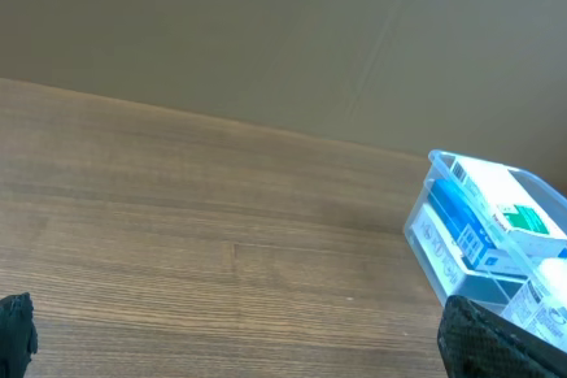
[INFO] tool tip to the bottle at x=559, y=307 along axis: 14.0 centimetres
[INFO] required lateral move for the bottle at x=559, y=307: right
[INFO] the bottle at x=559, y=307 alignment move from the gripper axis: right by 21.5 centimetres, down by 13.5 centimetres
